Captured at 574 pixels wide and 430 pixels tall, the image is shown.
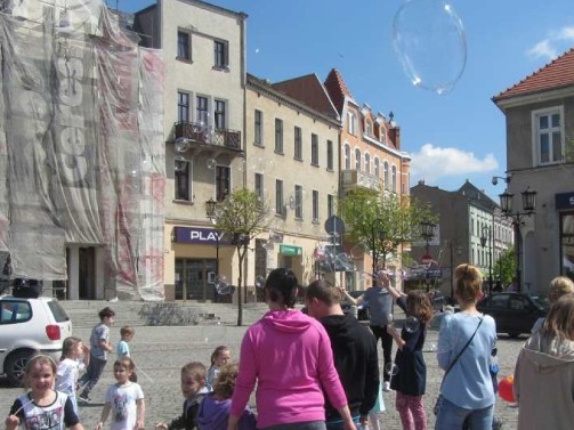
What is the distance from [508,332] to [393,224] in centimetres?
2253

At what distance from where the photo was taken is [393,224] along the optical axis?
146 feet

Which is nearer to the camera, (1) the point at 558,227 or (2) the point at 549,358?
(2) the point at 549,358

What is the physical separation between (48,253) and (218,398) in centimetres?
2991

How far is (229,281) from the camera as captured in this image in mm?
40107

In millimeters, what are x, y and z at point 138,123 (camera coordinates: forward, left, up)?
(36360, 7139, 4375)

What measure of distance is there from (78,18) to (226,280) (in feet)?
48.7

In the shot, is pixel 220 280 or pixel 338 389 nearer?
pixel 338 389

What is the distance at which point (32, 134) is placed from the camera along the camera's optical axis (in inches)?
1291

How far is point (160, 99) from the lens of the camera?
37.7m

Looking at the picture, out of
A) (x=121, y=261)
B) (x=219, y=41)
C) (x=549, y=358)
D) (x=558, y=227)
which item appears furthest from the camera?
(x=219, y=41)

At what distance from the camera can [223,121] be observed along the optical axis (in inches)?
1634

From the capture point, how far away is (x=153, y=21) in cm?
3942

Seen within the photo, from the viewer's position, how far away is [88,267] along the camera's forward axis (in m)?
35.6

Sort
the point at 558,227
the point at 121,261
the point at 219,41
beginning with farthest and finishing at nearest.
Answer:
the point at 219,41 → the point at 121,261 → the point at 558,227

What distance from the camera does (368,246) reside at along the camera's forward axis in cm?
4680

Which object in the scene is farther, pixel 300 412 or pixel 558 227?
pixel 558 227

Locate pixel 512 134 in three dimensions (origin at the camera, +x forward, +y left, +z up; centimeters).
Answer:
(3049, -946, 339)

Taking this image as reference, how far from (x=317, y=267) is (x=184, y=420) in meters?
42.4

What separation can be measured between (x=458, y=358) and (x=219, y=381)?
5.41 ft

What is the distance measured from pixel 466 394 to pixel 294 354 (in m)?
1.45

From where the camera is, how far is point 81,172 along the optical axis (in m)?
34.2

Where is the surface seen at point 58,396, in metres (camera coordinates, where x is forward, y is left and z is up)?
(4.80, 1.48, -1.18)
